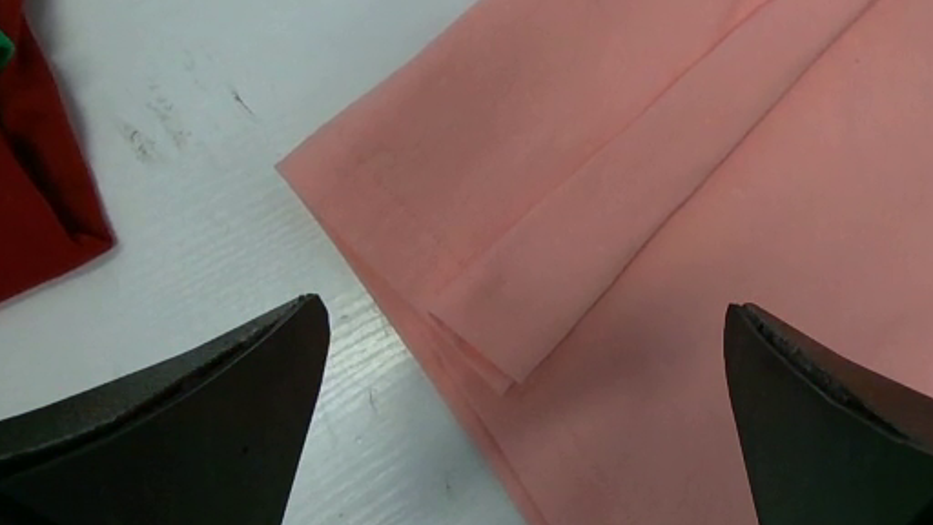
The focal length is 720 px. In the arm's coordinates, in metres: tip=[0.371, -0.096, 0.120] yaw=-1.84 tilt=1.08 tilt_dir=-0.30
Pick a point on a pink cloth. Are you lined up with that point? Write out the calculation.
Pink cloth: pixel (819, 81)
Where the gripper would land if it went straight down: (519, 338)
Error right in the picture: about 0.114 m
Error up in the picture: about 0.101 m
Picture right, in the arm's axes = (cos(yaw), sin(yaw)) = (cos(-1.84), sin(-1.84)) = (-0.266, -0.964)
Picture up, in the arm's axes = (-sin(yaw), cos(yaw)) = (0.964, -0.266)
Move = error right * picture right + error up * picture up = 0.114 * (-0.266, -0.964) + 0.101 * (0.964, -0.266) = (0.067, -0.137) m
New position = tip + move = (0.371, -0.096) + (0.067, -0.137) = (0.438, -0.233) m
Distance to move = sqrt(0.067^2 + (-0.137)^2) = 0.153 m
Lined up (within 0.02 m)? 0.153 >= 0.02, so no
